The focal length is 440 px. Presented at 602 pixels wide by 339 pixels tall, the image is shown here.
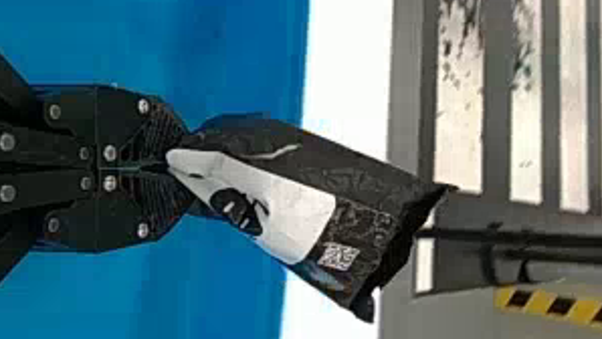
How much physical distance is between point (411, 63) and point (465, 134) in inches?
19.15

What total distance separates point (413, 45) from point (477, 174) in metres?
0.718

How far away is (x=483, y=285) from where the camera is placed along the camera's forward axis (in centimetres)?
206.9

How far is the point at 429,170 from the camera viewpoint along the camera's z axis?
1.811 meters

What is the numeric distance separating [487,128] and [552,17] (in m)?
1.249

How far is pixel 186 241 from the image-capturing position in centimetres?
31.2

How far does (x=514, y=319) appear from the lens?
6.743 ft

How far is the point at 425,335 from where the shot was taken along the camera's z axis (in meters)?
1.742

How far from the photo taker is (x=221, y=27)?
0.323 meters

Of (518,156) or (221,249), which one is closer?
(221,249)

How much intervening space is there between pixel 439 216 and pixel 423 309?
39.1cm

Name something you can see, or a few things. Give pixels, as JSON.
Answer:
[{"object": "black packet", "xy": [302, 202]}]

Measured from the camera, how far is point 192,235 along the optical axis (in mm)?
315

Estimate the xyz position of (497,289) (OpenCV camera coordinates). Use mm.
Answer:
(989, 604, 2130)

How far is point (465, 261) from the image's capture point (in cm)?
197.6

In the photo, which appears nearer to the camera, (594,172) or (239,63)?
(239,63)

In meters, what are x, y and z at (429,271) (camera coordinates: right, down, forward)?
(0.532, 0.422, 1.780)
